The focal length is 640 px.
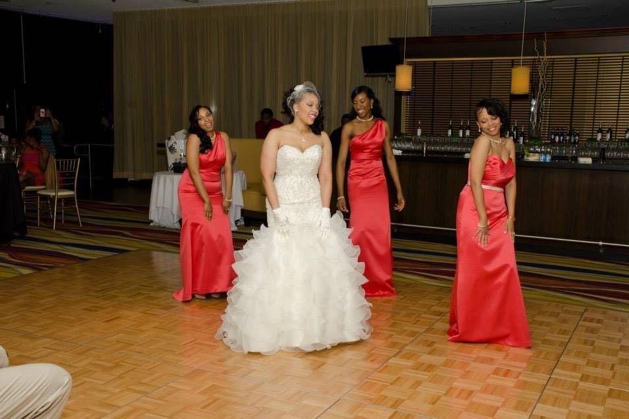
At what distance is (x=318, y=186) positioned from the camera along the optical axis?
4402mm

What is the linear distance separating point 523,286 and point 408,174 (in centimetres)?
233

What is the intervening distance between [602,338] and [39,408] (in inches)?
145

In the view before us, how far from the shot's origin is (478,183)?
161 inches

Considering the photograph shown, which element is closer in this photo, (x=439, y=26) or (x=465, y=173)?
(x=465, y=173)

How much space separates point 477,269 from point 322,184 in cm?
118

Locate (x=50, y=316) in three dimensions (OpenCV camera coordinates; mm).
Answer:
(-1920, 779, 4684)

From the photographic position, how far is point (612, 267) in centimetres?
675

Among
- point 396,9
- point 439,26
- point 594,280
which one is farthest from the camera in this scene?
point 439,26

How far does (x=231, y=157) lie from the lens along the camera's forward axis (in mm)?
5309

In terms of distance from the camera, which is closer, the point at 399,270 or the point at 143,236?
the point at 399,270

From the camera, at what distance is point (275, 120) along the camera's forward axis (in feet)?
38.3

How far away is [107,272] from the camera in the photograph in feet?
20.1

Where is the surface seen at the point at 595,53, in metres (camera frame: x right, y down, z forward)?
(4.10, -2.28, 9.42)

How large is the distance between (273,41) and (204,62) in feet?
5.82

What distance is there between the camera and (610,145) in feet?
26.5

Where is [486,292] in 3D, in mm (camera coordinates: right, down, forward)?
(1121, 538, 4188)

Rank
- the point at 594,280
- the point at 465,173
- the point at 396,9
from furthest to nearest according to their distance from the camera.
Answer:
the point at 396,9, the point at 465,173, the point at 594,280

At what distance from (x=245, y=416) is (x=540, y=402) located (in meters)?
1.52

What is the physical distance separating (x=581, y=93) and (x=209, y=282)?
7.30 metres

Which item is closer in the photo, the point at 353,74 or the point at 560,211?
the point at 560,211

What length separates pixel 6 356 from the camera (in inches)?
86.2

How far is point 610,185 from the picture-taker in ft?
22.3
